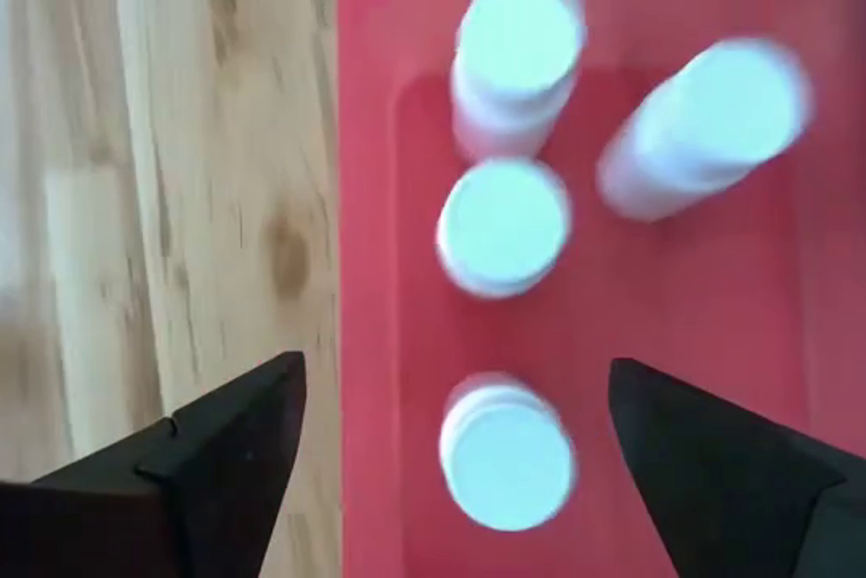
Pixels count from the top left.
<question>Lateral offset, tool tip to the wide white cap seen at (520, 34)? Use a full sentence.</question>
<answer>The side offset from the fingertips to the wide white cap seen at (520, 34) works out to 1.9 centimeters right.</answer>
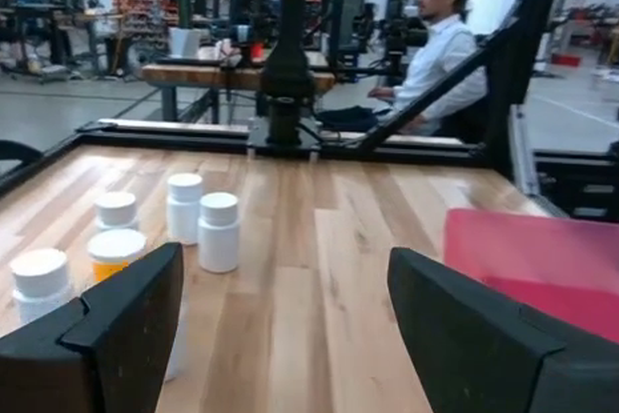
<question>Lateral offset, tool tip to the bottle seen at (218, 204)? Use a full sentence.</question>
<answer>The side offset from the fingertips to the bottle seen at (218, 204) works out to 4.3 centimeters left.</answer>
